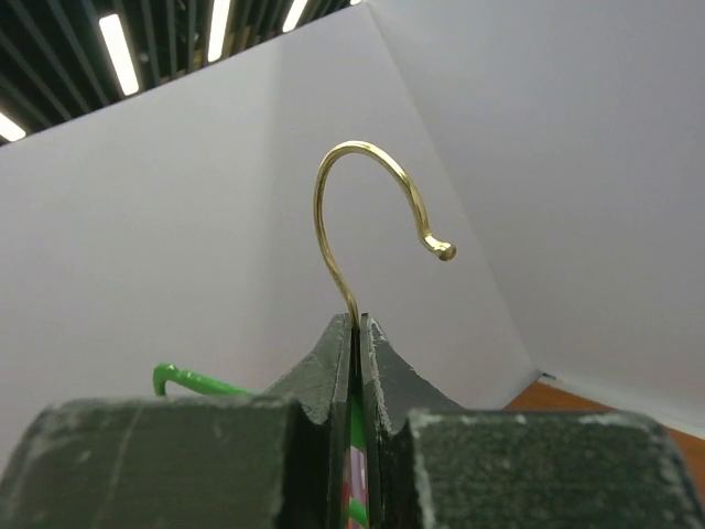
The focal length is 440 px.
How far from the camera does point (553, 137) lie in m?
0.69

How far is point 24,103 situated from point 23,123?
0.19 meters

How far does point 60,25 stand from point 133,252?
2.68m

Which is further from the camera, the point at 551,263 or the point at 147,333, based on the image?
the point at 551,263

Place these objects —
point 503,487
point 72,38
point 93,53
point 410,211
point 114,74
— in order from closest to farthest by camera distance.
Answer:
point 503,487 → point 410,211 → point 72,38 → point 93,53 → point 114,74

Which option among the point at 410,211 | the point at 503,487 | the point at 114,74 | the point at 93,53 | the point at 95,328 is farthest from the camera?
the point at 114,74

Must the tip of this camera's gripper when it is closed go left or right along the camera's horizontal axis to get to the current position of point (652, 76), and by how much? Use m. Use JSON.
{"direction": "right", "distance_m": 0.361}

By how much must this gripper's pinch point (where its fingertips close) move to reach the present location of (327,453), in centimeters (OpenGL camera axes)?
(-0.2, -0.3, 10.0)

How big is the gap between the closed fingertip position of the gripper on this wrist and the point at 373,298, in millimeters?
745

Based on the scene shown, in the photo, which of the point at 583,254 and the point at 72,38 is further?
the point at 72,38

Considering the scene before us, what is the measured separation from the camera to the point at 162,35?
3.21 metres

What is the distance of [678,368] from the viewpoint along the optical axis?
28.02 inches

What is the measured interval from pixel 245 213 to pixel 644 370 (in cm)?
78.1

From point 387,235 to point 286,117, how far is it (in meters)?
0.30

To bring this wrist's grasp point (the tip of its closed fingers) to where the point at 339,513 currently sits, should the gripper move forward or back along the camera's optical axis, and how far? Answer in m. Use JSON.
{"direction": "back", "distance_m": 0.077}

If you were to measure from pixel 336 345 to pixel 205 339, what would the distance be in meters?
0.72

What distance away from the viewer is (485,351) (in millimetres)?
1013

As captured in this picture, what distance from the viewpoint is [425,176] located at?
36.78 inches

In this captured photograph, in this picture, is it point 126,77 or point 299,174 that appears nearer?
point 299,174

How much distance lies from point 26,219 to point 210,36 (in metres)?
3.41

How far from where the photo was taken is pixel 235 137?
0.79 meters

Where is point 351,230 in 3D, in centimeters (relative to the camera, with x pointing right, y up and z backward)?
(-1.9, 8.1, -86.9)

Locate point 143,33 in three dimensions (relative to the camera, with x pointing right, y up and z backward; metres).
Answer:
(-1.572, 1.716, -3.092)

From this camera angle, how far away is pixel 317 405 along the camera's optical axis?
0.07m

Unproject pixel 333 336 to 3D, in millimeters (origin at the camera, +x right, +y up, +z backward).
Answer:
(-8, -18, -119)

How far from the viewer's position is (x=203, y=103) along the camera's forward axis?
764 millimetres

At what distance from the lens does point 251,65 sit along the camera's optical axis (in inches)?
31.22
